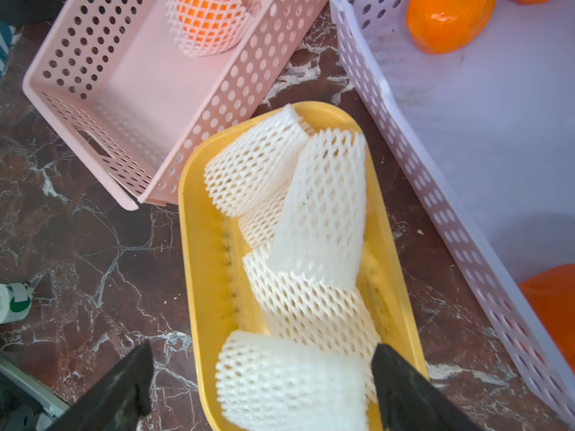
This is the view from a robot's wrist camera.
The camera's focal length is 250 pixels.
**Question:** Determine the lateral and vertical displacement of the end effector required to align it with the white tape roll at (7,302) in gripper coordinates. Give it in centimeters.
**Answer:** 36.0 cm left, then 17.0 cm down

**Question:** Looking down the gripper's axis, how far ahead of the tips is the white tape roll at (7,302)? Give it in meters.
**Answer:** 0.197 m

